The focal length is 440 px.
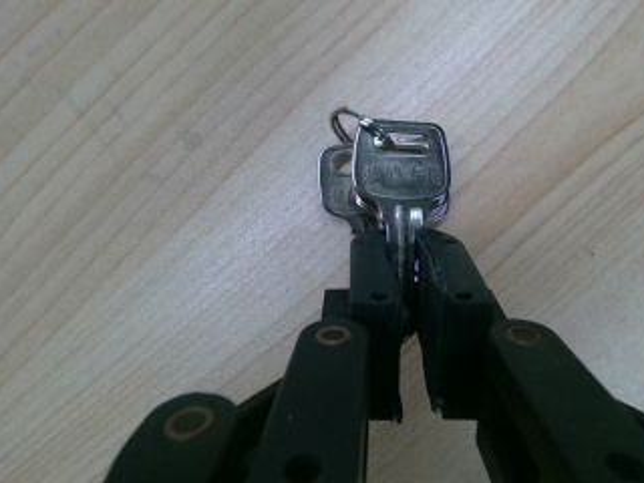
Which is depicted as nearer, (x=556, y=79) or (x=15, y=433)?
(x=556, y=79)

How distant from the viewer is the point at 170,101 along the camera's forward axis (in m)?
0.131

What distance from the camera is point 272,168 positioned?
126mm

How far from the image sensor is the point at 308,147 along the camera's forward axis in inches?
4.91

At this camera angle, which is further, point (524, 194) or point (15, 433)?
point (15, 433)

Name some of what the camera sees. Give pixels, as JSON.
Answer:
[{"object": "small split ring", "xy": [347, 123]}]

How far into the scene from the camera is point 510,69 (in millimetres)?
117

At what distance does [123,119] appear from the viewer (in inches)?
5.25

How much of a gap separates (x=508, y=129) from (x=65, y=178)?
0.423 feet

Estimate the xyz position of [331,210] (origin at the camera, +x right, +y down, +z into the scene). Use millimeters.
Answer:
(3, -9, 120)

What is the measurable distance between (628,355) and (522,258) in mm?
38

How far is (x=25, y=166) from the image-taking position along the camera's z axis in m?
0.137

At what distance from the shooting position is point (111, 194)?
0.437ft

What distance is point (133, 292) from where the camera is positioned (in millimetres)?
131

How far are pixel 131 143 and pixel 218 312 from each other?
56 millimetres

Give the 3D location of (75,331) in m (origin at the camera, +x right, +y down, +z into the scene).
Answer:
(-0.072, 0.026, 0.134)

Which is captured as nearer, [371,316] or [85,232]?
[371,316]

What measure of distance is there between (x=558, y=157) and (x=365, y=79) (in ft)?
0.190
